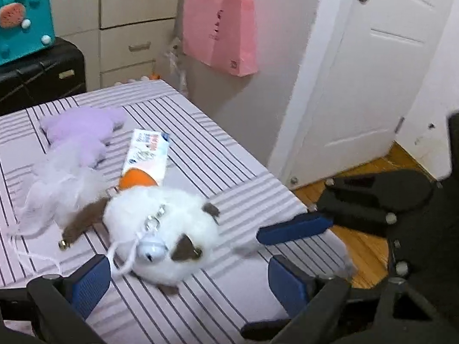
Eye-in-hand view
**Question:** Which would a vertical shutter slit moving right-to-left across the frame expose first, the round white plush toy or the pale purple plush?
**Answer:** the round white plush toy

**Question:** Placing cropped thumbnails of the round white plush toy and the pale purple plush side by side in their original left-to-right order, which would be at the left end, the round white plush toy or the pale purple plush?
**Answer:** the pale purple plush

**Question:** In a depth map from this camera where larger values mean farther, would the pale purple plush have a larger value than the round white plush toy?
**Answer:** yes

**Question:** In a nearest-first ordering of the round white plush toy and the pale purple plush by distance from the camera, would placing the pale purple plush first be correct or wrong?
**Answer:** wrong

